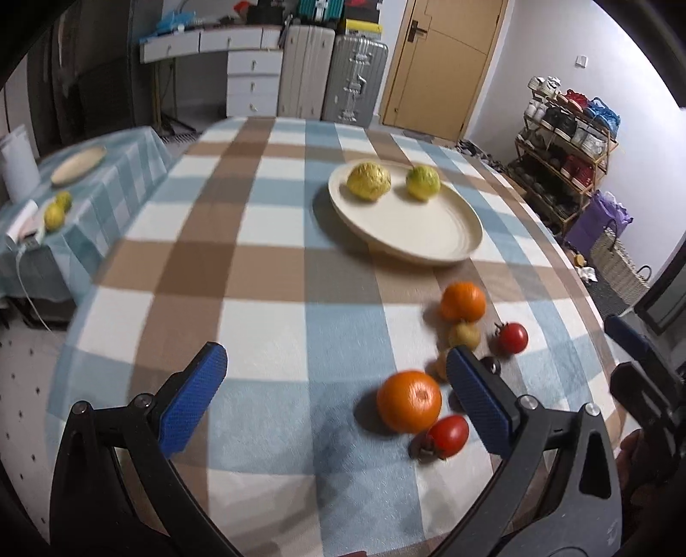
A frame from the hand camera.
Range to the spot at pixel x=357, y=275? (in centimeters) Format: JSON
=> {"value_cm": 24.1}
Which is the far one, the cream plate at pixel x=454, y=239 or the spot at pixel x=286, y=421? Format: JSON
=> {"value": "cream plate at pixel x=454, y=239"}
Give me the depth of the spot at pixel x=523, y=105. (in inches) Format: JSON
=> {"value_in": 58.2}
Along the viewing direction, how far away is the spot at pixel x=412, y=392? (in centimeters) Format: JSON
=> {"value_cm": 13.8}
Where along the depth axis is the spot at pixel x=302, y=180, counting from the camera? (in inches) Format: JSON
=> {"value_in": 13.3}
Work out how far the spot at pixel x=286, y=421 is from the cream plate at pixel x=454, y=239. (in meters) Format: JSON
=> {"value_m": 0.272}
